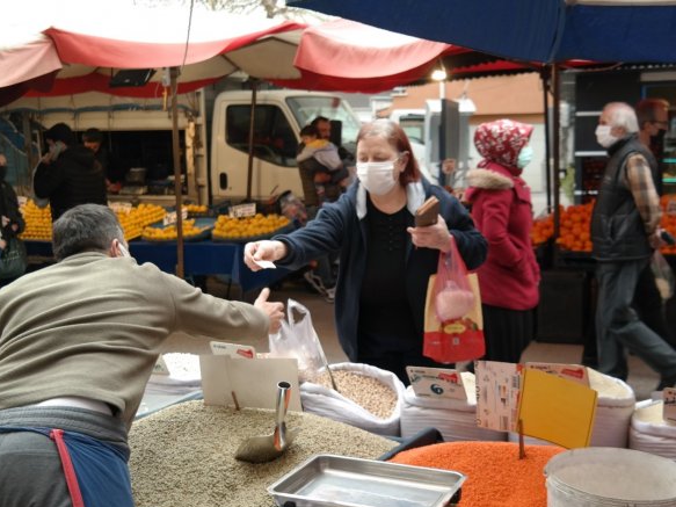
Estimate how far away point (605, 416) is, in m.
2.541
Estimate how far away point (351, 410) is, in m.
2.928
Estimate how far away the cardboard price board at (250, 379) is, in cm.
276.4
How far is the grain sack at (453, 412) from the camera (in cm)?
271.3
